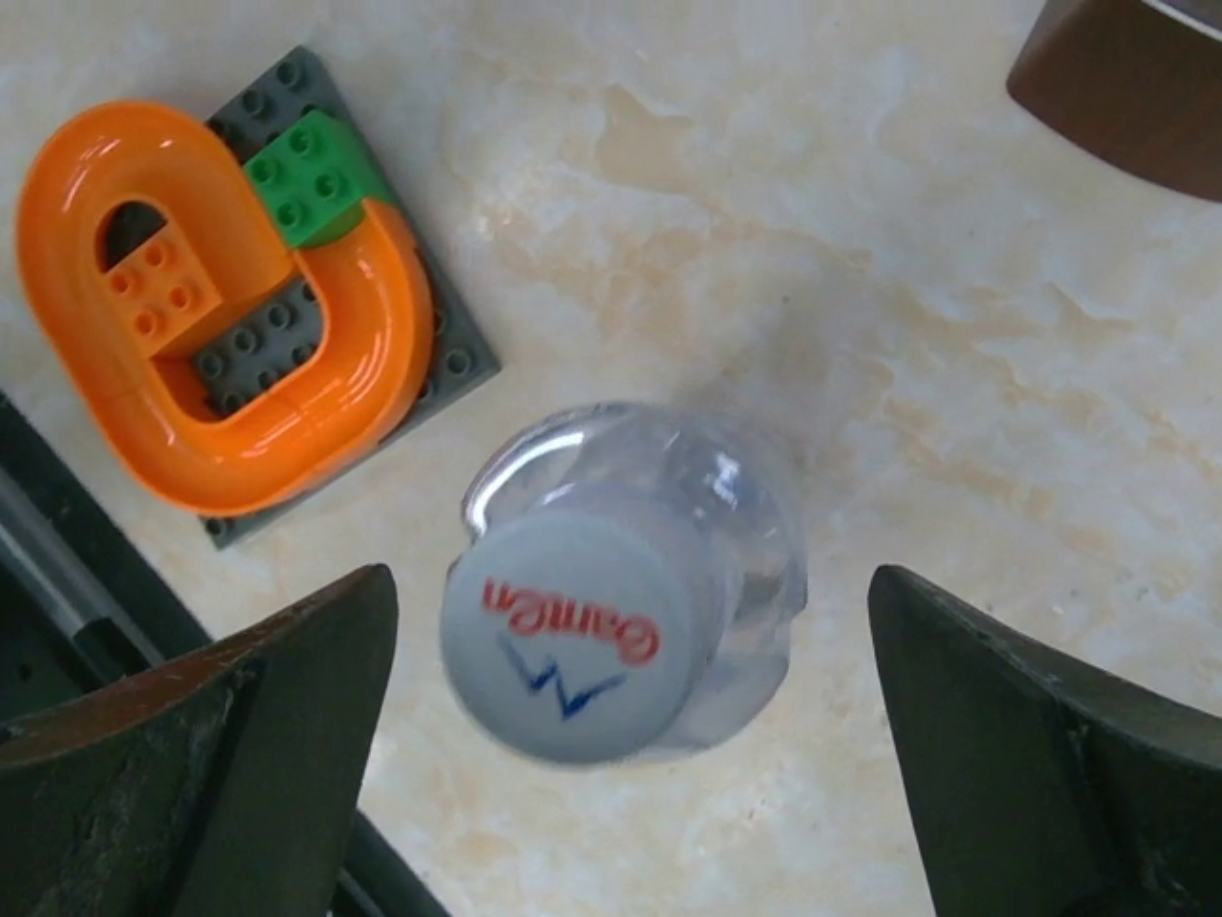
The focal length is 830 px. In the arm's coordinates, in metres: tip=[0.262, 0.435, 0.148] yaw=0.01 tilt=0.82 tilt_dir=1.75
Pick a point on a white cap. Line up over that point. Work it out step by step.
White cap: at (577, 648)
Where the gripper would land: (631, 578)
Gap right in the image ≈ 0.005 m, after correcting for the viewing angle (in raw pixels, the point is left of the landing spot)
Gap up in the image ≈ 0.003 m
Image right, in the arm's axes = (cos(yaw), sin(yaw)) = (cos(0.01), sin(0.01)) = (1.000, 0.010)
Image up, in the arm's axes = (-sin(yaw), cos(yaw)) = (-0.010, 1.000)
Move = gap right × image right + gap up × image up = 0.005 × (1.000, 0.010) + 0.003 × (-0.010, 1.000) = (0.005, 0.003) m
Target = tip + move = (0.262, 0.435) + (0.005, 0.003) = (0.267, 0.438) m
Distance to move = √(0.005² + 0.003²) = 0.006 m
Lined up to begin with (within 0.02 m)? 0.006 < 0.02, so yes
